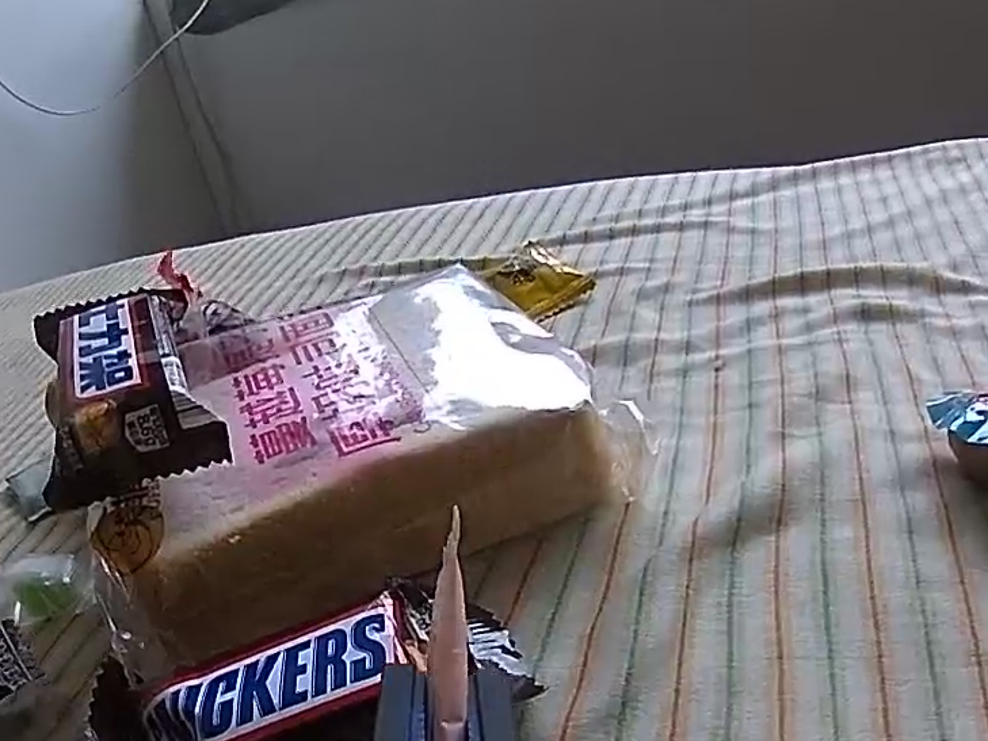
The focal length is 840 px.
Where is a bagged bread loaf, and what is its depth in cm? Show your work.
Pixel: (369, 415)
Opposite edges: (92, 537), (583, 363)
Apparent size = √((583 − 92)² + (537 − 363)²) = 521 px
Physical size ≈ 10.8 cm
Depth = focal length × physical size ÷ apparent size = 840 × 10.8 ÷ 521 = 17.4 cm
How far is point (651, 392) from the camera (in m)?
0.22
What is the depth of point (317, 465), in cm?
16.2
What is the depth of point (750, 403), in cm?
20.0
